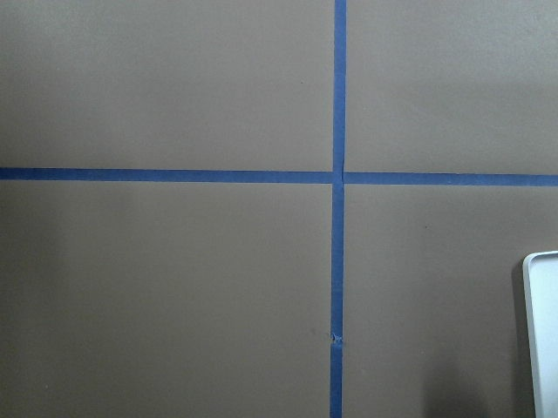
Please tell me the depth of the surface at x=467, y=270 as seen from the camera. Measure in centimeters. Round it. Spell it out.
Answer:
thirty-four centimetres
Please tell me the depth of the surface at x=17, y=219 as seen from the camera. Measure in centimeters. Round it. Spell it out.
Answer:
thirty-three centimetres
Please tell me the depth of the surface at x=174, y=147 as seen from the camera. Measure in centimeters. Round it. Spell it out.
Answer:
thirty-three centimetres
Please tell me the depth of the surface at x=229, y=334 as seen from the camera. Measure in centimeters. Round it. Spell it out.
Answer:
thirty-three centimetres
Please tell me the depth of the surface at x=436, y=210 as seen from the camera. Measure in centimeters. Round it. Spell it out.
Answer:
thirty-four centimetres
